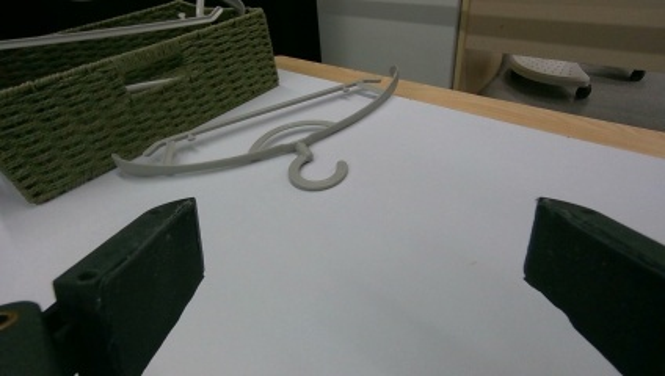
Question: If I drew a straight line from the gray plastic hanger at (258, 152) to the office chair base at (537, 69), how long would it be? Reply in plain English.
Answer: About 1.735 metres, straight-line.

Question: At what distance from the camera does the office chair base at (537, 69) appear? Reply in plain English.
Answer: It's roughly 1.646 metres from the lens.

